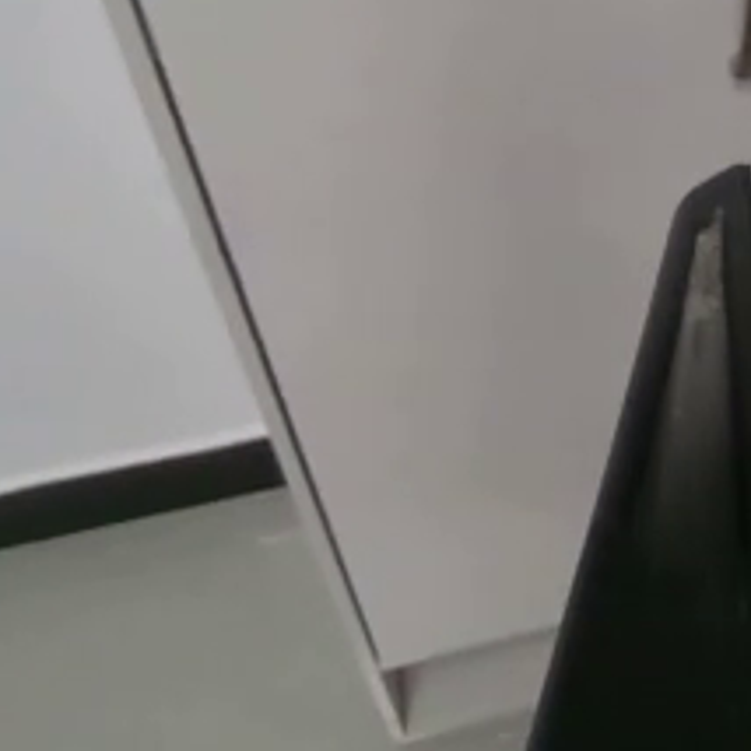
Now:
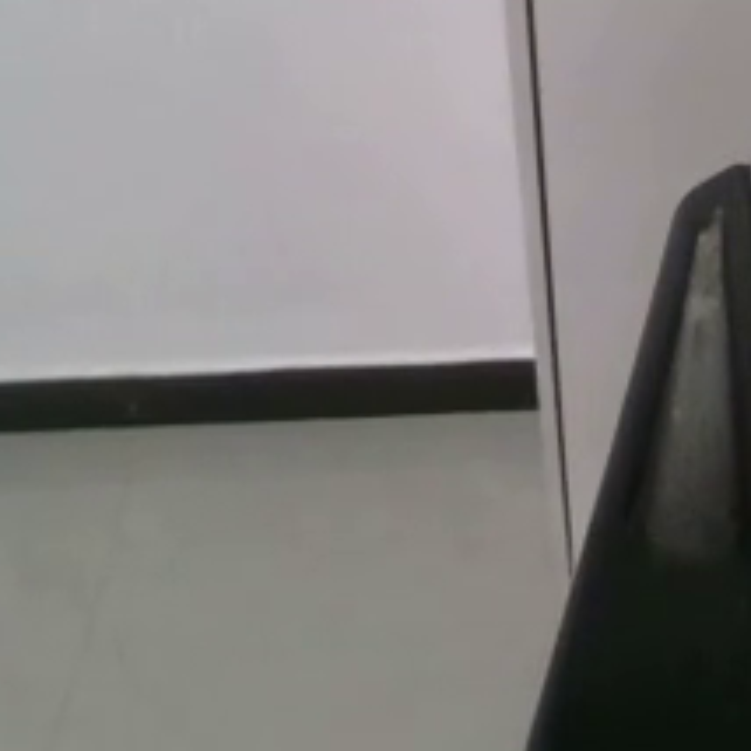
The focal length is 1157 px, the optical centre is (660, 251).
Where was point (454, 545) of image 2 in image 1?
[258, 637]
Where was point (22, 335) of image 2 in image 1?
out of view
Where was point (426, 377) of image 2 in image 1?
[202, 463]
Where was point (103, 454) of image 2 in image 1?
out of view
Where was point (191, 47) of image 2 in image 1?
out of view
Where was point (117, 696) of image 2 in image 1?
out of view
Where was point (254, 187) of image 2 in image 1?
out of view
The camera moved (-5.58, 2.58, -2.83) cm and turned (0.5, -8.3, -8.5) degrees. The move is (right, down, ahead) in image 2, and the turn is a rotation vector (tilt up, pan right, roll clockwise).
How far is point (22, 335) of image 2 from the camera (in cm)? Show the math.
Match in image 1: out of view, so can't triangulate
Estimated depth ≈ 100.4 cm
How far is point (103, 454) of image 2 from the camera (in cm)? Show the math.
Match in image 1: out of view, so can't triangulate
Estimated depth ≈ 107.3 cm
